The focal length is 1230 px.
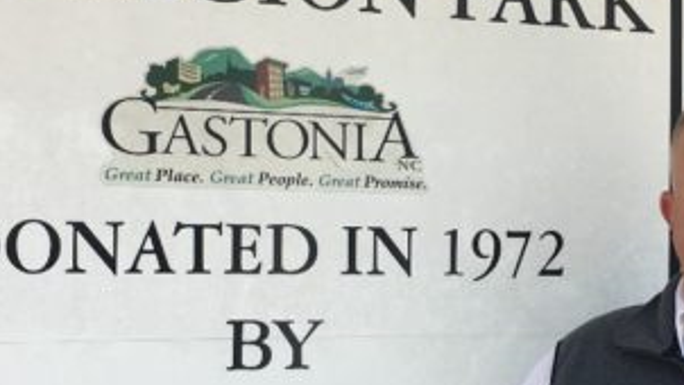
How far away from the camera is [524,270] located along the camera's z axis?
166 centimetres

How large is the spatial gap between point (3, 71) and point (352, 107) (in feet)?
1.40

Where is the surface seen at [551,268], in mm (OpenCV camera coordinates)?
(287, 104, 1672)

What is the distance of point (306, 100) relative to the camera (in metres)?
1.59

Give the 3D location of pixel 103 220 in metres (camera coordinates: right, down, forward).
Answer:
(-0.29, 0.03, 1.51)

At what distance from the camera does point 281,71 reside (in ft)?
5.20

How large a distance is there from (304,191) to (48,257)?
322 millimetres

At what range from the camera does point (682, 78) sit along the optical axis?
173cm

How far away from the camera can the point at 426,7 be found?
5.38 ft

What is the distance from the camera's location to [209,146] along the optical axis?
1557mm

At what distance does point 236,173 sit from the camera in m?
1.56

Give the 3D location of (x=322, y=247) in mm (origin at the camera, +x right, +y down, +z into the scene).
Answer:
(-24, 71, 1584)

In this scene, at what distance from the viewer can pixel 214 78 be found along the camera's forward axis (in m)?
1.56

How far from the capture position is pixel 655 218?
1.71 m
